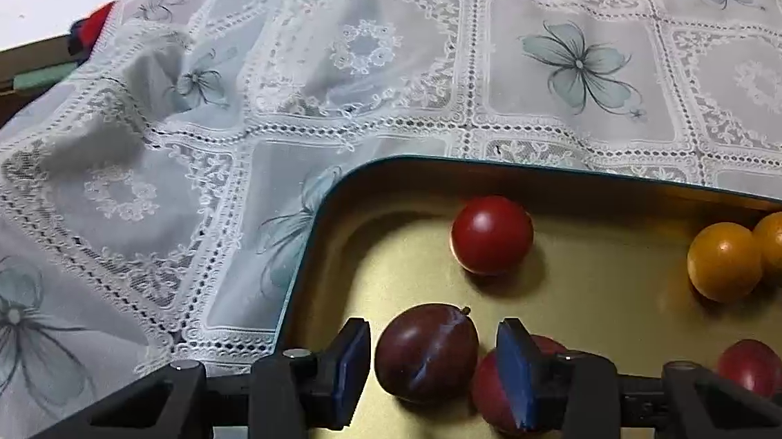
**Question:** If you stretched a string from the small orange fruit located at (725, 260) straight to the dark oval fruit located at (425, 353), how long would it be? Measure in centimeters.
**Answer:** I get 14.0 cm.

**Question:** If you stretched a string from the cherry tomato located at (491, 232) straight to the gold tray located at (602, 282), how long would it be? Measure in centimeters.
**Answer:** I get 6.2 cm.

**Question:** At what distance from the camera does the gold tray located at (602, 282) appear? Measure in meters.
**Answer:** I'd estimate 0.230 m.

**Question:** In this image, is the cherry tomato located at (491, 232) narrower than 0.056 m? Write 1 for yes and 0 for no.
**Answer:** 1

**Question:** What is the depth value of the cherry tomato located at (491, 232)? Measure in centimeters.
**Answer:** Approximately 21.3 cm.

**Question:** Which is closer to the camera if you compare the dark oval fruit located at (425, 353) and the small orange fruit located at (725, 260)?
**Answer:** The closer one is the dark oval fruit.

